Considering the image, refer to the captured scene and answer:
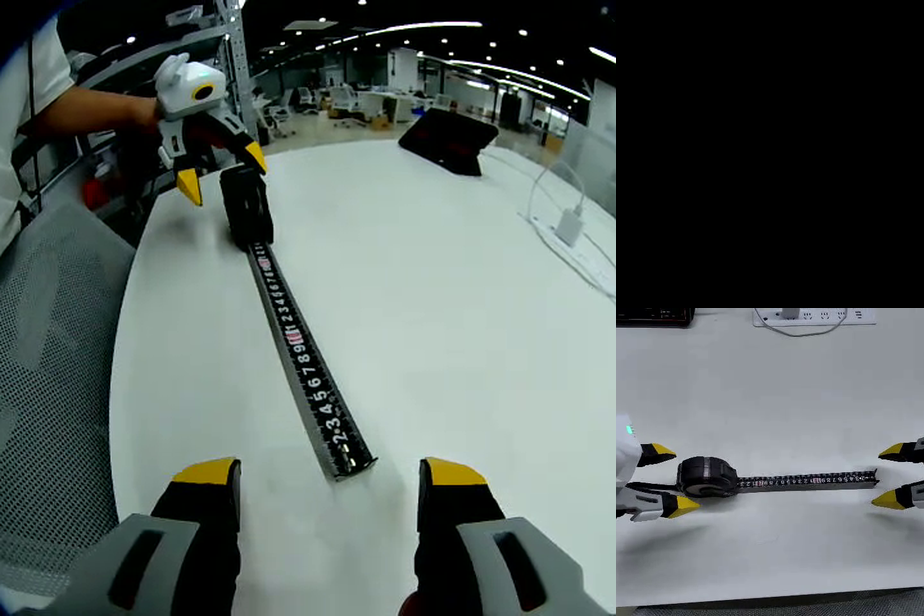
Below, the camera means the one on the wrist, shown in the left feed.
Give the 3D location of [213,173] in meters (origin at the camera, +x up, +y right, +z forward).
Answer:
(0.306, -0.218, 0.539)

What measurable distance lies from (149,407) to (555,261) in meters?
0.473

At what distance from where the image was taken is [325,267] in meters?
0.257

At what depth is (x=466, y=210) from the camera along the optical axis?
1.043 feet

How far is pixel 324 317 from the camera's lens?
21.7 cm

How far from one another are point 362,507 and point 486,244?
0.979 ft

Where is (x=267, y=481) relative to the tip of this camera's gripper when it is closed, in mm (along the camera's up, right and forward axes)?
(-33, -40, 17)

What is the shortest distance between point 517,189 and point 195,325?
0.597 metres

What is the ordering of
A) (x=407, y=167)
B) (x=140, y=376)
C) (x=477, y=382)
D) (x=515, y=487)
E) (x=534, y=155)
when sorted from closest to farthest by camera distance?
(x=515, y=487), (x=477, y=382), (x=140, y=376), (x=407, y=167), (x=534, y=155)

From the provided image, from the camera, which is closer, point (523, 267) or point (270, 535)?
point (270, 535)

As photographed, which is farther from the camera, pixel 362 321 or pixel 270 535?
pixel 362 321

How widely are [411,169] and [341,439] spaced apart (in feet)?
1.538

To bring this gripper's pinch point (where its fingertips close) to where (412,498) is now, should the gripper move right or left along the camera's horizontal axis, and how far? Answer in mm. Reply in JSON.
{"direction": "right", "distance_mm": 45}

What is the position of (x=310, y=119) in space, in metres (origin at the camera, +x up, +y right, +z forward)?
(3.194, -0.037, 3.804)

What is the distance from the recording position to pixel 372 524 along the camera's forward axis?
0.114m

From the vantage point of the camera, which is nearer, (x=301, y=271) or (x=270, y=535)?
(x=270, y=535)

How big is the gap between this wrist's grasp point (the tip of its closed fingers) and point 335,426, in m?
0.025

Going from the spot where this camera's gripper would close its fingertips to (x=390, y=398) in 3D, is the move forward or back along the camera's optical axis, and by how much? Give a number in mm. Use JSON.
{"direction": "forward", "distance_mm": 45}

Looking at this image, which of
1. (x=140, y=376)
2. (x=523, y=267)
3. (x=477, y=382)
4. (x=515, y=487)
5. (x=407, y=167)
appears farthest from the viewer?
(x=407, y=167)

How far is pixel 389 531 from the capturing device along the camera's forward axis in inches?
4.28

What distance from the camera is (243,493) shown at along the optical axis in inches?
5.23

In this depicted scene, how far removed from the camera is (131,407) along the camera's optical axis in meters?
0.178

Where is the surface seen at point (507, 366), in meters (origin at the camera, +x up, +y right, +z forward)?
(-0.043, 0.154, 0.165)

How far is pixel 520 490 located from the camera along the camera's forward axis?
104mm

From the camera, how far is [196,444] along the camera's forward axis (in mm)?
156

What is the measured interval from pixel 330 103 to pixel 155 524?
16.561ft

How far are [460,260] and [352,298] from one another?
0.130 metres
